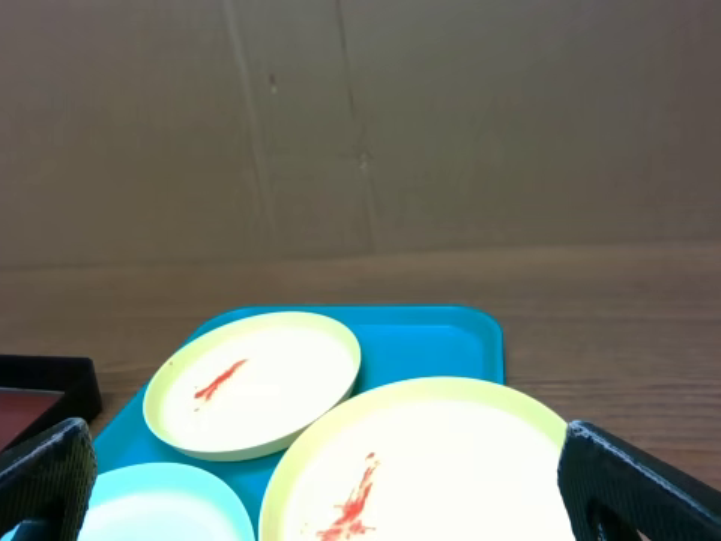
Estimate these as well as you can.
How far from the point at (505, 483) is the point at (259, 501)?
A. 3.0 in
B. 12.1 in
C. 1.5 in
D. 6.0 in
D. 6.0 in
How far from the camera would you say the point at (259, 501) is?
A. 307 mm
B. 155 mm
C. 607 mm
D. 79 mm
A. 307 mm
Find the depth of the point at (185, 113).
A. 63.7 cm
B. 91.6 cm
A. 63.7 cm
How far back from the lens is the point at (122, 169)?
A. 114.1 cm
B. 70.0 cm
B. 70.0 cm
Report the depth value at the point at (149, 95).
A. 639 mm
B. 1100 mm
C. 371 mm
A. 639 mm
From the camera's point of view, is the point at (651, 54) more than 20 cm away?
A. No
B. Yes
B. Yes
